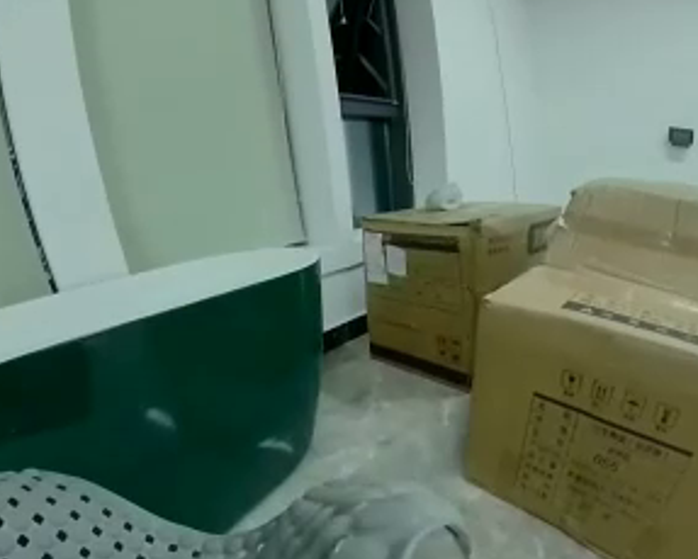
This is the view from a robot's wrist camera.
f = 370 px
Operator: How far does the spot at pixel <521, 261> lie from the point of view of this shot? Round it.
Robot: Approximately 47 inches
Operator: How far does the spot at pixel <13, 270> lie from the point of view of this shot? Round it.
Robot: Approximately 34 inches
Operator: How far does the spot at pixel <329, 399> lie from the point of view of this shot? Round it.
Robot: Approximately 45 inches
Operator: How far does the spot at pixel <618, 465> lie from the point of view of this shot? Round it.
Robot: Approximately 19 inches
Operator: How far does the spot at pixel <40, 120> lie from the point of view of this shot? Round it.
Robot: Approximately 31 inches
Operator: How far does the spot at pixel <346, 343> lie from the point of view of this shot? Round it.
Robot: Approximately 62 inches
